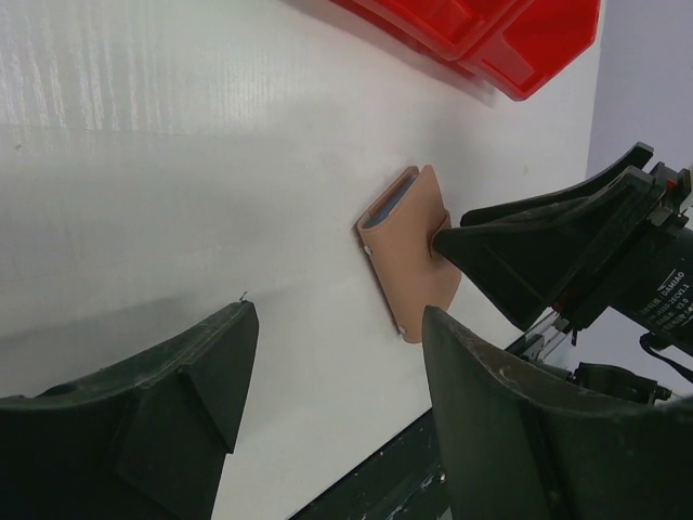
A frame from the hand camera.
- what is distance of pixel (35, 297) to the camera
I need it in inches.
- Around 5.5 in.
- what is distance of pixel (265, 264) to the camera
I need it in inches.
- Around 8.3 in.
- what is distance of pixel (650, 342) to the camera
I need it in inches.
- Around 9.2 in.
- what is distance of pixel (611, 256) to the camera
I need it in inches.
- Around 8.4 in.
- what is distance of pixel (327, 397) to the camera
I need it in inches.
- Around 10.4 in.
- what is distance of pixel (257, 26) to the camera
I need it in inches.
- Around 7.3 in.
